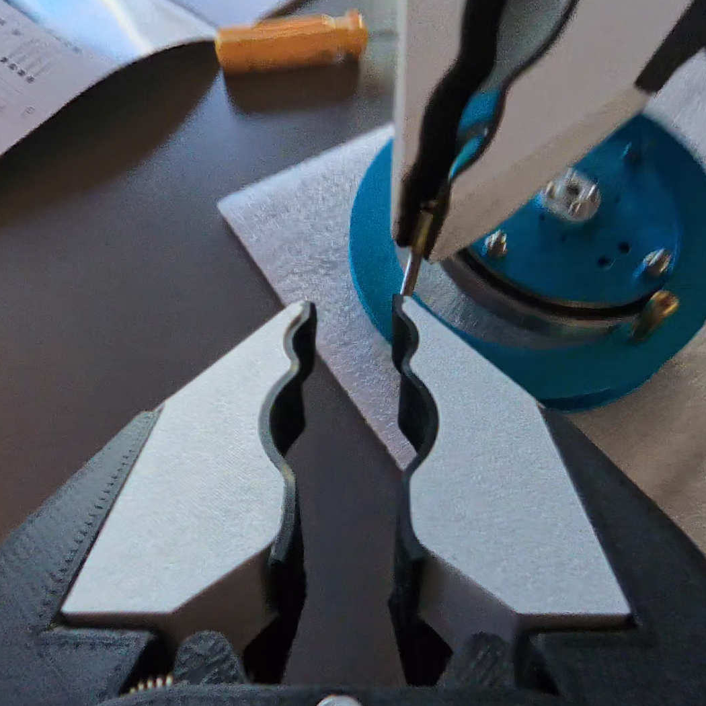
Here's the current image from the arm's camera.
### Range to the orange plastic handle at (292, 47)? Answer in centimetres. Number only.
24.8

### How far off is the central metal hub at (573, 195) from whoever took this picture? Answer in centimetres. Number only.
18.1

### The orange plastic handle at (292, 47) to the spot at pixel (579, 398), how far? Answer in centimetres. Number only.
20.0

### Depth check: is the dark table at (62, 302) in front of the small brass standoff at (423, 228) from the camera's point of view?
No

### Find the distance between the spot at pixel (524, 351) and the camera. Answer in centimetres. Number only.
16.2

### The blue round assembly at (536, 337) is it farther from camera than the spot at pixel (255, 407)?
Yes

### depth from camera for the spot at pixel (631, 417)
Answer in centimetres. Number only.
17.4

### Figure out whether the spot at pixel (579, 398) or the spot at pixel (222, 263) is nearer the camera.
spot at pixel (579, 398)

